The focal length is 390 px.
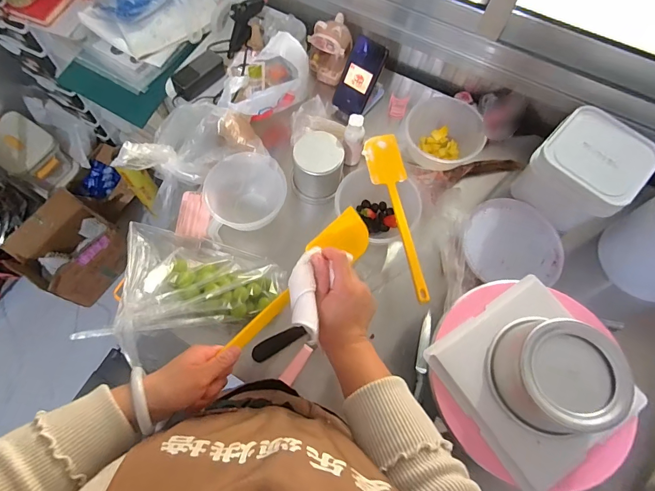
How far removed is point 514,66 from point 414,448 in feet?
2.957

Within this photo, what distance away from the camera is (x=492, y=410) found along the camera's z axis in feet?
1.843

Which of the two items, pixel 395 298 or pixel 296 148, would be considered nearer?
pixel 296 148

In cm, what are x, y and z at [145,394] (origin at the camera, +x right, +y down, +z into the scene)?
(-20.4, 16.5, 41.5)

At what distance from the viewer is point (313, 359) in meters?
0.695

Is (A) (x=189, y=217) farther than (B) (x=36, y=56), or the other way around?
(B) (x=36, y=56)

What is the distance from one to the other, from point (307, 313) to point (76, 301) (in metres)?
1.186

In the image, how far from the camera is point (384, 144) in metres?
0.759

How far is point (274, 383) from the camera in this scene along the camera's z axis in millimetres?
580

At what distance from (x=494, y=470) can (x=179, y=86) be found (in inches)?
37.18

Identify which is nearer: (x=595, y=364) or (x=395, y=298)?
(x=595, y=364)

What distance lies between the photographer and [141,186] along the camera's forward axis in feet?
4.324

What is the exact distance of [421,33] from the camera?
947 mm

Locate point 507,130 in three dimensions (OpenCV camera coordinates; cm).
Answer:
(38.3, -24.8, 86.7)

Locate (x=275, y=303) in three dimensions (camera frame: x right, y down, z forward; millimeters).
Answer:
(-72, 78, 517)

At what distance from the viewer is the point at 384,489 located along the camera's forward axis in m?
0.334

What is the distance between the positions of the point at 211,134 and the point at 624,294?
89.4 centimetres

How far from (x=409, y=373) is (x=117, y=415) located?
1.605ft

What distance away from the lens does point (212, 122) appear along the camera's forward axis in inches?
28.64

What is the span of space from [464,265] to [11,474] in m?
0.712

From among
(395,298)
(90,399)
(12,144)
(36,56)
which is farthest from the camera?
(12,144)

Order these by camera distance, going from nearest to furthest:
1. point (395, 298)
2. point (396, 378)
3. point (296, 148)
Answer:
point (396, 378) < point (296, 148) < point (395, 298)

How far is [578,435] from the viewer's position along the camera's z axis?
0.555 m
